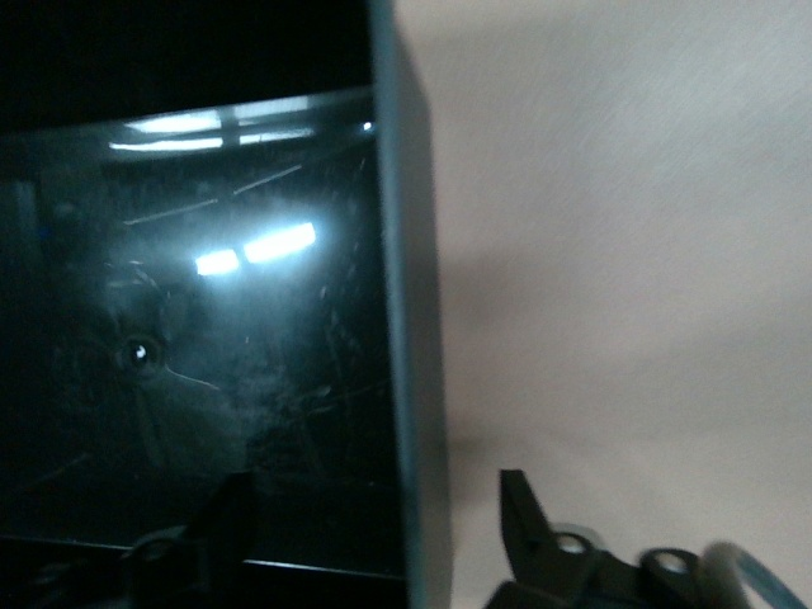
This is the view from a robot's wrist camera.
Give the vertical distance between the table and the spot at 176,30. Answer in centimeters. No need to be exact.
7 centimetres
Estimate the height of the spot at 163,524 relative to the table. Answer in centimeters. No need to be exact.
2 centimetres
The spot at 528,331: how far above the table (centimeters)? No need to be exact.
0 centimetres
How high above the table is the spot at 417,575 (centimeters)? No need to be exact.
11 centimetres
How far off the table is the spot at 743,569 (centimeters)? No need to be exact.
0 centimetres
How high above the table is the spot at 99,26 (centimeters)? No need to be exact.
8 centimetres
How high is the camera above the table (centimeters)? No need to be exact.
21 centimetres
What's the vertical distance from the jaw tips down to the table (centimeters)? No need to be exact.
6 centimetres
